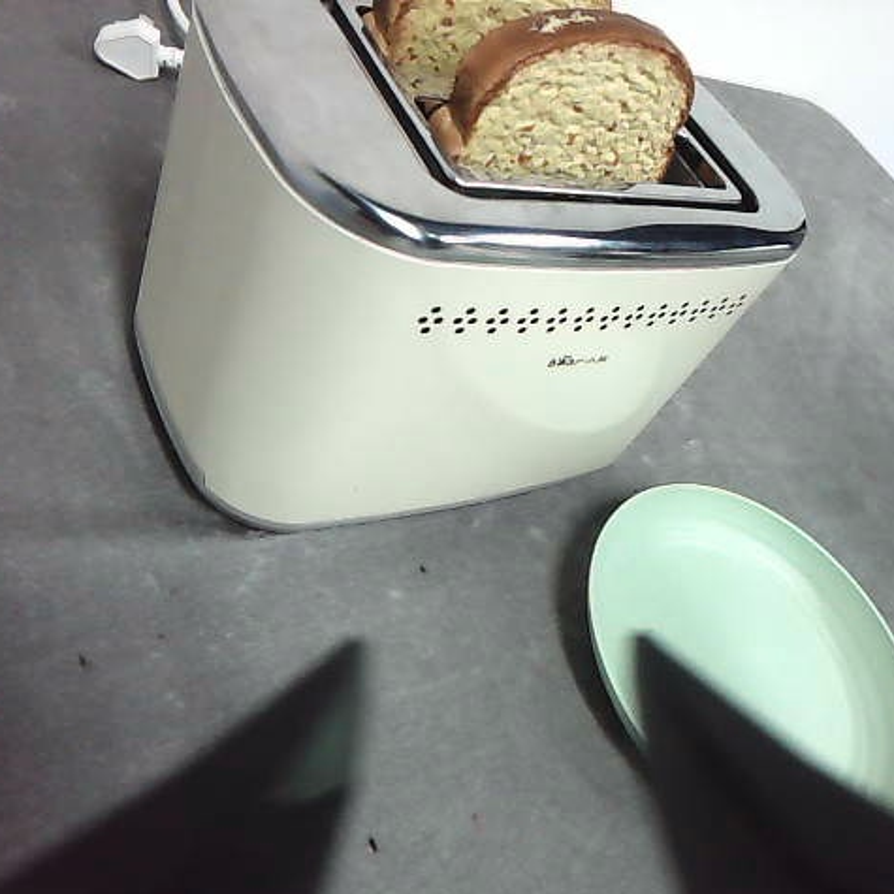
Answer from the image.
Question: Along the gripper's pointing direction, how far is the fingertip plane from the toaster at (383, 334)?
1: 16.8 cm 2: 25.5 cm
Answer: 1

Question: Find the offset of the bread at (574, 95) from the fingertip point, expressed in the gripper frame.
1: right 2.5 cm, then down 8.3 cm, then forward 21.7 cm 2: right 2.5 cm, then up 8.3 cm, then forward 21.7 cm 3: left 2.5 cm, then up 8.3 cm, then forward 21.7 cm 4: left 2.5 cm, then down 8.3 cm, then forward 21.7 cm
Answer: 2

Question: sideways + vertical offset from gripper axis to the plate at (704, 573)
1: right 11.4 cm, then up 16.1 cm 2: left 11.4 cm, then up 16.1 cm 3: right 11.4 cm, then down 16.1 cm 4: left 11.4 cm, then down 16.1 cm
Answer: 3

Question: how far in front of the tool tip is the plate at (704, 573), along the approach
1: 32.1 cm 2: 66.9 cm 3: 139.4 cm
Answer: 1

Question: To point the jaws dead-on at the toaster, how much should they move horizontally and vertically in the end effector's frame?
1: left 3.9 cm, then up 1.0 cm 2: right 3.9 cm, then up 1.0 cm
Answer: 1

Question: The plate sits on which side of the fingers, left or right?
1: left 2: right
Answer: 2

